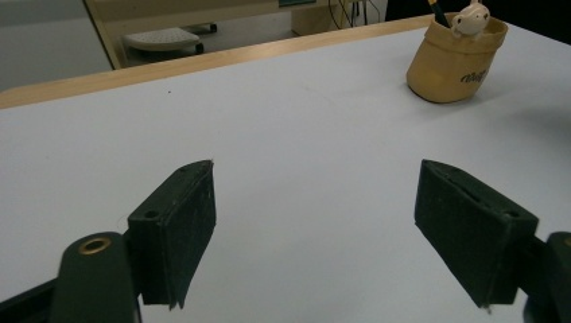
How far back from the lens is pixel 156,12? In cm, please. Round it.
=> Somewhere near 125 centimetres.
How far back from the lens is pixel 119,242? In cm, please. Round it.
=> Somewhere near 6 centimetres.
How far back from the lens is pixel 494,27? In cm, please. Round it.
=> Somewhere near 31 centimetres.
How far back from the lens is pixel 27,236? In cm, please. Round it.
=> Somewhere near 21 centimetres.
How far back from the lens is pixel 375,257? In cm, please. Round it.
=> Somewhere near 20 centimetres.
